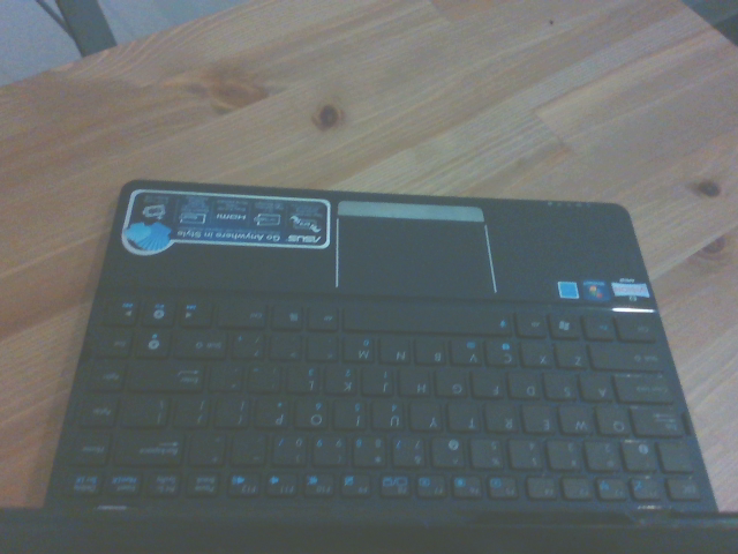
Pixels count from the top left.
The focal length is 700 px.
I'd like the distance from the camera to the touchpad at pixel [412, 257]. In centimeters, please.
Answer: around 36.9 cm
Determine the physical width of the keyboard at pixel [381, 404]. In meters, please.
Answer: around 0.096 m
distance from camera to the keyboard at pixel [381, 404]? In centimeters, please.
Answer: around 32.3 cm
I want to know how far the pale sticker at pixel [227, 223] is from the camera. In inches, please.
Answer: around 14.5 in
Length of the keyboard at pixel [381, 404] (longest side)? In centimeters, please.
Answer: around 28.4 cm
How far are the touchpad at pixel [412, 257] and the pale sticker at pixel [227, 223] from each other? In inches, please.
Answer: around 3.9 in
